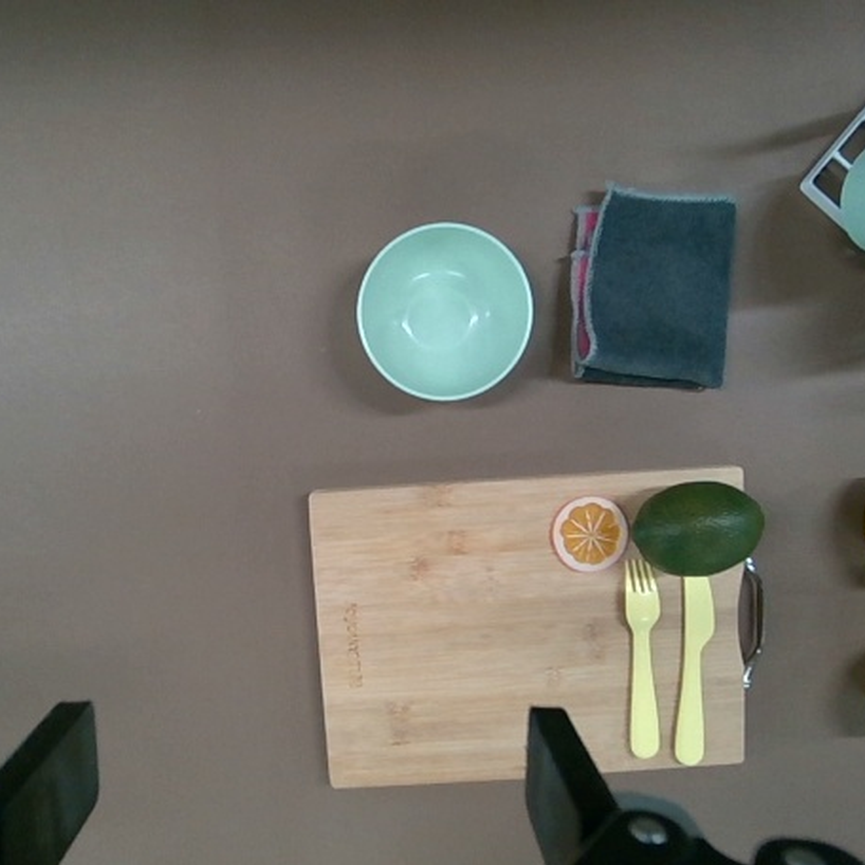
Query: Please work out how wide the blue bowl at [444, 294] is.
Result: 12.0 cm
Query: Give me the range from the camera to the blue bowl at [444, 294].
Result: 53.8 cm
